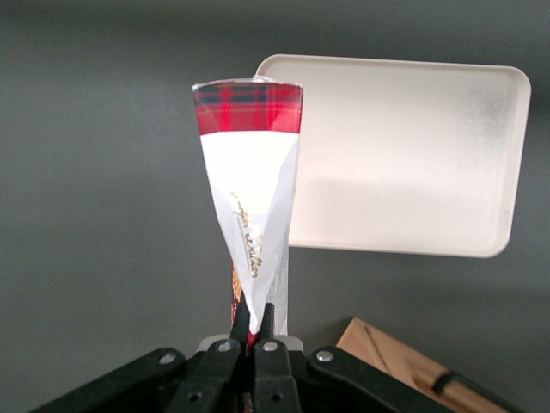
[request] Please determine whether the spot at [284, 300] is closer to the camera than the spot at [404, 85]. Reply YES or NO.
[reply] YES
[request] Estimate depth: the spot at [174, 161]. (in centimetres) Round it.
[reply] 49
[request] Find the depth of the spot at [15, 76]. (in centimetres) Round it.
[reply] 48
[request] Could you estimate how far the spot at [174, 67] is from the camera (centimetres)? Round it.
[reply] 47
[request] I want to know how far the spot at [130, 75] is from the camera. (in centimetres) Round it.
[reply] 47
